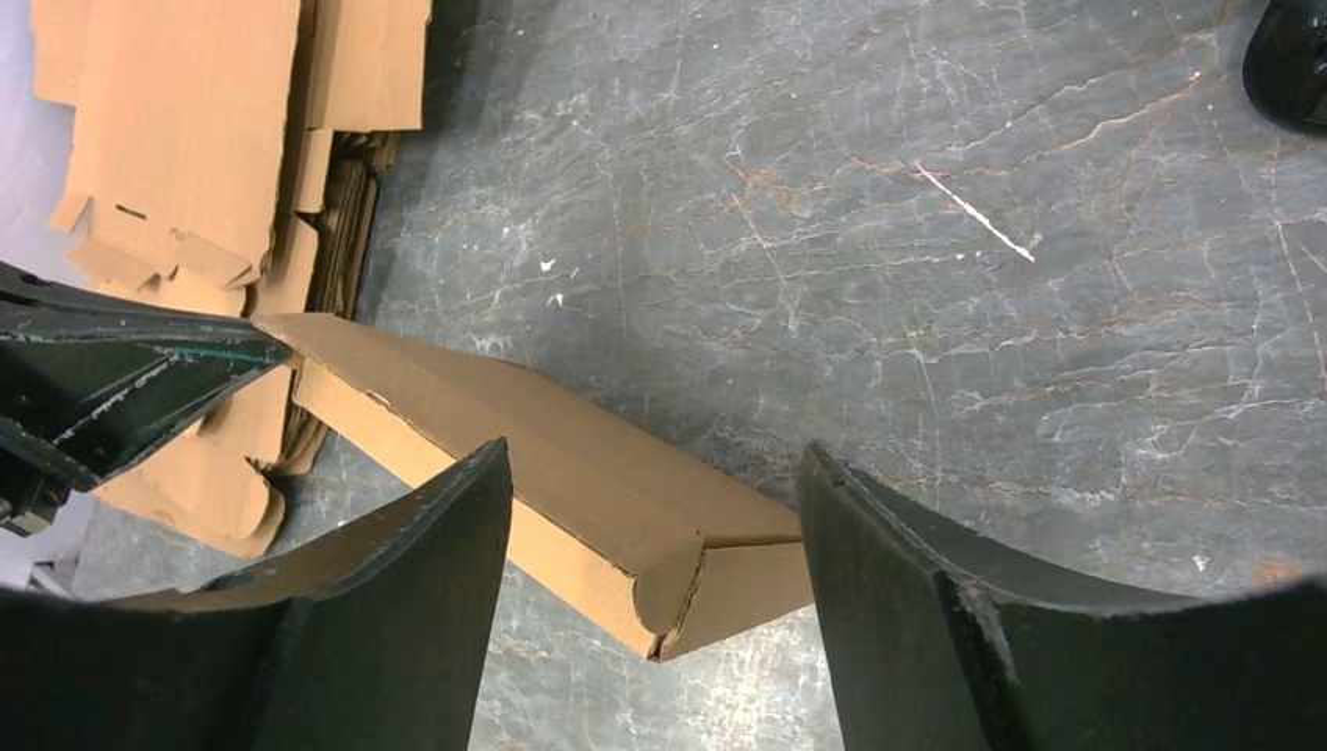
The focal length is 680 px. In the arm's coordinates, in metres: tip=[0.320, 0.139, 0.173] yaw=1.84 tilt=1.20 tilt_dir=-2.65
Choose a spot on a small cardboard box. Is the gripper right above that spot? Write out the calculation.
Small cardboard box: pixel (651, 540)
Spot straight below the gripper: (849, 501)
Error right in the image ≈ -0.019 m
Error up in the image ≈ -0.017 m
Image right, in the arm's axes = (cos(yaw), sin(yaw)) = (cos(1.84), sin(1.84)) = (-0.266, 0.964)
Image up, in the arm's axes = (-sin(yaw), cos(yaw)) = (-0.964, -0.266)
Move = error right · image right + error up · image up = -0.019 · (-0.266, 0.964) + (-0.017) · (-0.964, -0.266) = (0.021, -0.014) m
Goal = tip + move = (0.320, 0.139) + (0.021, -0.014) = (0.341, 0.125) m
Distance to move = √(0.021² + (-0.014)²) = 0.025 m
Lined up (within 0.02 m)? 0.025 ≥ 0.02, so no
